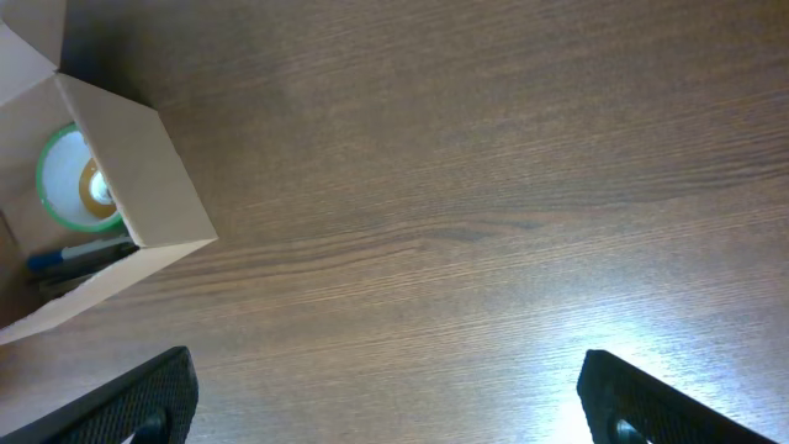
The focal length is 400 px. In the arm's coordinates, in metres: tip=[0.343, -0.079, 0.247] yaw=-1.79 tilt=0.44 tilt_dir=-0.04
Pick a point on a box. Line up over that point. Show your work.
Box: pixel (47, 100)
Going straight down, the gripper lands at: (416, 261)
Gap right in the image ≈ -0.274 m
Gap up in the image ≈ 0.124 m
Image right, in the arm's axes = (cos(yaw), sin(yaw)) = (cos(-1.79), sin(-1.79)) = (-0.217, -0.976)
Image up, in the arm's axes = (-sin(yaw), cos(yaw)) = (0.976, -0.217)
Move = gap right × image right + gap up × image up = -0.274 × (-0.217, -0.976) + 0.124 × (0.976, -0.217) = (0.180, 0.241) m
Target = tip + move = (0.343, -0.079) + (0.180, 0.241) = (0.523, 0.162) m
Distance to move = √(0.180² + 0.241²) = 0.301 m
Already lined up (within 0.02 m)? 0.301 ≥ 0.02, so no
